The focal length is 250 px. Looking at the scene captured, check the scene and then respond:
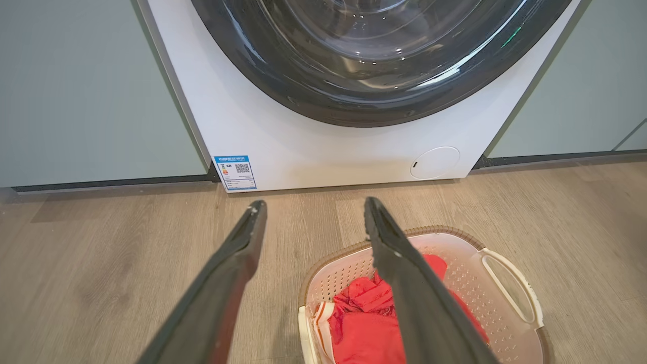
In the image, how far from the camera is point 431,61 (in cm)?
35.9

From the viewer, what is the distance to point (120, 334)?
1.333ft

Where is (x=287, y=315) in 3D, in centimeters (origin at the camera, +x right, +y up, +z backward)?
(-6.3, -24.8, -43.6)

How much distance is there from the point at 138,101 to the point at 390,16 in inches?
15.95

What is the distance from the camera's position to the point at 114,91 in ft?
1.210

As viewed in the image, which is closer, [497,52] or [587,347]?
[497,52]

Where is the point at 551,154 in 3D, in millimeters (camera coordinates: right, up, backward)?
(591, 54, -621)

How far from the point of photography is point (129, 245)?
516mm

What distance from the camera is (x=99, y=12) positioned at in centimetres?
28.8

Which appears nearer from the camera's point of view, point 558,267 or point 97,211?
point 558,267

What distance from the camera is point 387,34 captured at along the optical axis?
1.153 feet

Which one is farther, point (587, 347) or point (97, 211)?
point (97, 211)

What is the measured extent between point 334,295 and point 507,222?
0.457m

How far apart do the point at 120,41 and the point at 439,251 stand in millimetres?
561

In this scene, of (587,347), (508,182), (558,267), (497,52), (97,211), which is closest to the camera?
(497,52)

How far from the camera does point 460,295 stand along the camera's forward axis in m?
0.396

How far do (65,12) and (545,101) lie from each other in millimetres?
795

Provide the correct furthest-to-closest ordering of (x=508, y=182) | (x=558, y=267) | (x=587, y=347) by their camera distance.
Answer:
(x=508, y=182)
(x=558, y=267)
(x=587, y=347)

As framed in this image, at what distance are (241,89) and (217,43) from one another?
8.3 centimetres

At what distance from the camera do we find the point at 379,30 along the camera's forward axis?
1.144 ft

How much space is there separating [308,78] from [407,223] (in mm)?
390

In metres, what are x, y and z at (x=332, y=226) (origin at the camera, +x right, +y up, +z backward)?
(0.022, -0.115, -0.555)

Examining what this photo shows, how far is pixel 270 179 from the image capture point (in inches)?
21.59
